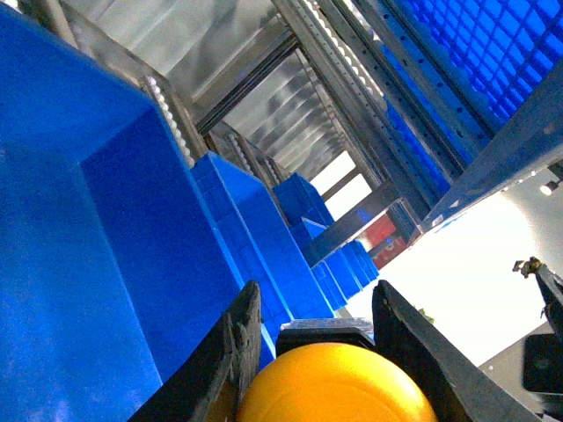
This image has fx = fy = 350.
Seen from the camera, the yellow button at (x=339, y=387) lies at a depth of 63 mm.
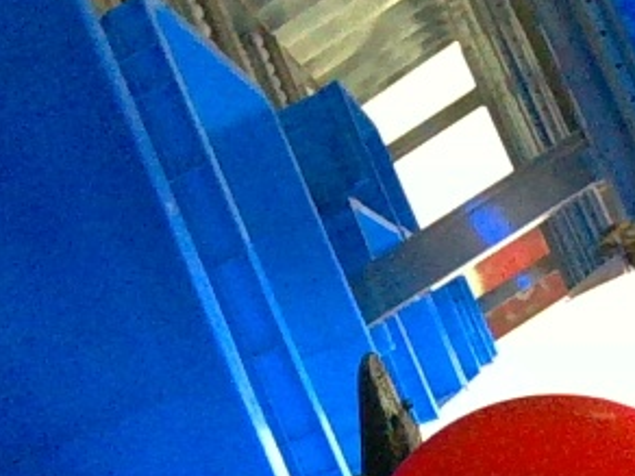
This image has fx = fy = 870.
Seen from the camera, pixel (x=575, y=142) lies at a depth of 999 mm.
